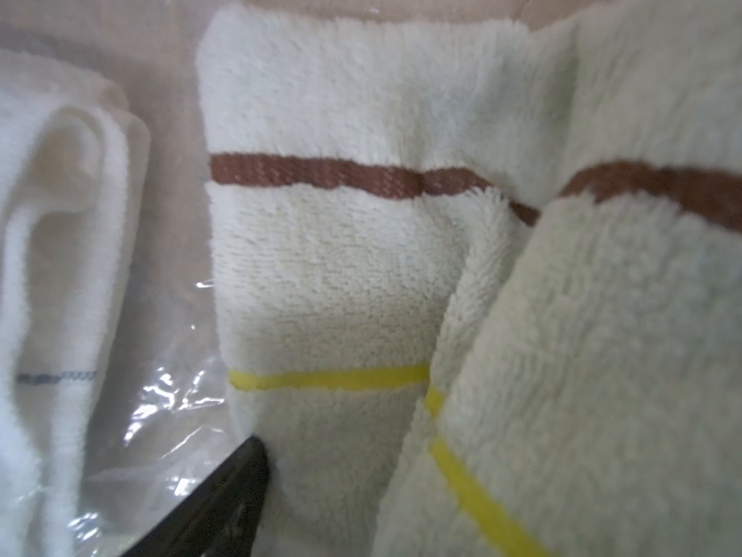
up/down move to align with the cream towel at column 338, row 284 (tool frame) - Up 2 in.
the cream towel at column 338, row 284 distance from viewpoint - 3 in.
